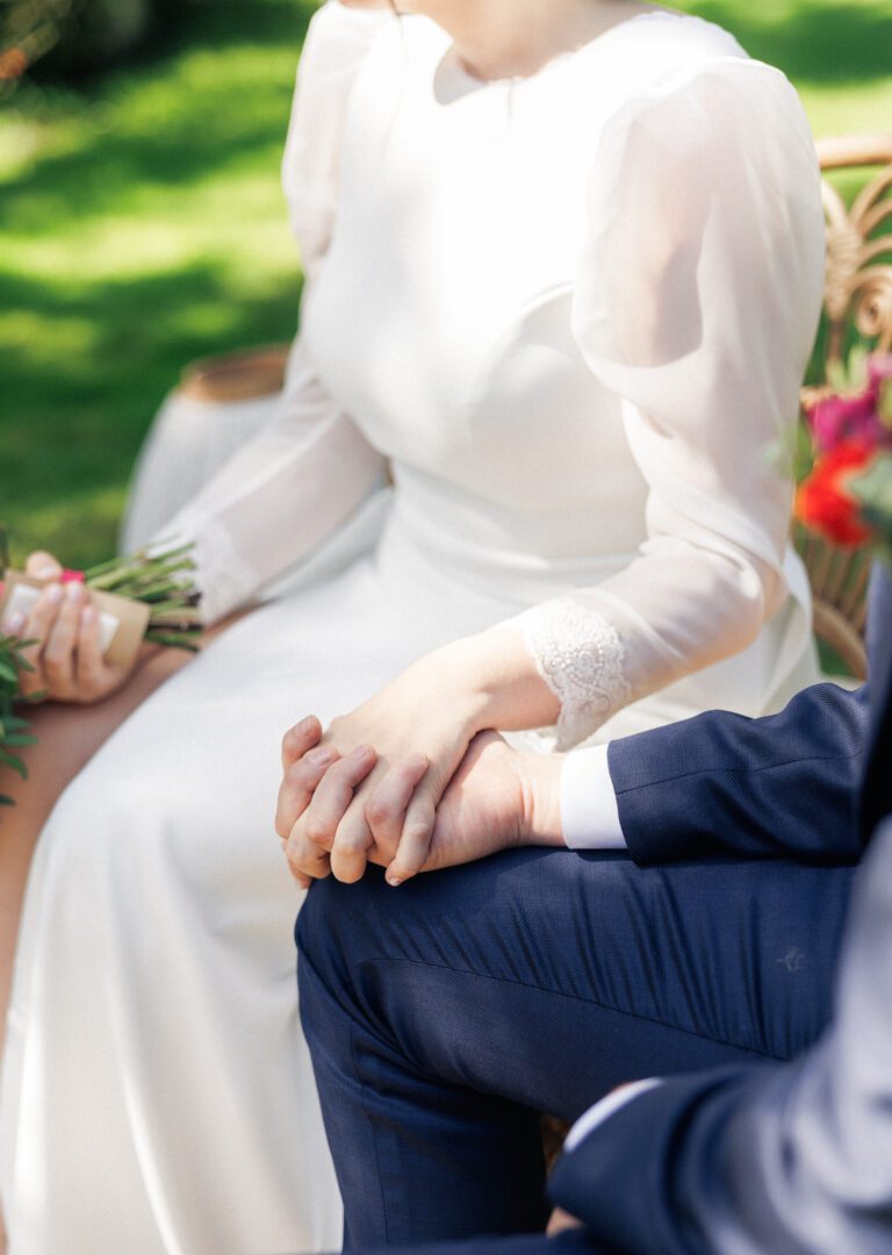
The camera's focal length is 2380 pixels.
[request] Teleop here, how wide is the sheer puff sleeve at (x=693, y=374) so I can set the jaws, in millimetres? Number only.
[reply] 140
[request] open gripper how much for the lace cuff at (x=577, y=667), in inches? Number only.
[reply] 2.2
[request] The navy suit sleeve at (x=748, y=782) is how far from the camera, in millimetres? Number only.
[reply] 1395
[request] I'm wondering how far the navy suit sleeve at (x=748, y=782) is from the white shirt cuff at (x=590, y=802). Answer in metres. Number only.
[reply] 0.095
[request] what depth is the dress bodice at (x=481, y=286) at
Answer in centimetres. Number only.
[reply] 159.6
